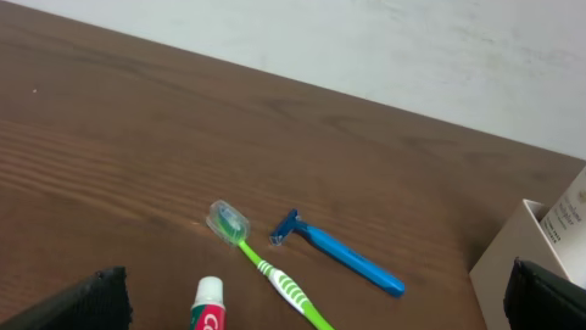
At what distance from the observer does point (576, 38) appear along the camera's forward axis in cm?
53.5

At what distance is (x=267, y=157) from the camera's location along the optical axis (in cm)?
43.1

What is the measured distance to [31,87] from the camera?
42.8cm

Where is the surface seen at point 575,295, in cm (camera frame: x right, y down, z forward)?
(5.4, 2.5, 7.3)

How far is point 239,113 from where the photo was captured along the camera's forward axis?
491 millimetres

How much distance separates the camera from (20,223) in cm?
29.1

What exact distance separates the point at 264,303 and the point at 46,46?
445mm

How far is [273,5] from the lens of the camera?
55.2 cm

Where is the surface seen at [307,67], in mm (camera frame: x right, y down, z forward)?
(23, -150, 602)

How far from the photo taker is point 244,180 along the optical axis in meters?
0.389

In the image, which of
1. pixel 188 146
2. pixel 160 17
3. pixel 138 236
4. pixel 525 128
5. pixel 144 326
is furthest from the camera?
pixel 525 128

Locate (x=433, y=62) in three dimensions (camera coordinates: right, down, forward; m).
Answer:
(0.211, -0.154, 0.577)

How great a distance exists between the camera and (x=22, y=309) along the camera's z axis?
24.4 centimetres

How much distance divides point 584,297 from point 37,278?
29.2 cm

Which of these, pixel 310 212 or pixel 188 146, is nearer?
pixel 310 212

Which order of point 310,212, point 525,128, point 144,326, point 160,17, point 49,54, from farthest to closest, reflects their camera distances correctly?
point 525,128 → point 160,17 → point 49,54 → point 310,212 → point 144,326

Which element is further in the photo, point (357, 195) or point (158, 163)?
point (357, 195)

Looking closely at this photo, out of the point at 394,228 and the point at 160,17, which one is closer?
the point at 394,228

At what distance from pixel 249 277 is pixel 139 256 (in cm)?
8.0

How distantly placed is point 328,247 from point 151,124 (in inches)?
9.20

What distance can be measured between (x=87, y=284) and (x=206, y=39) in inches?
21.99

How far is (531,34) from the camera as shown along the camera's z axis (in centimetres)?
53.9

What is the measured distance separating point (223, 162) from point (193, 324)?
19.0 cm
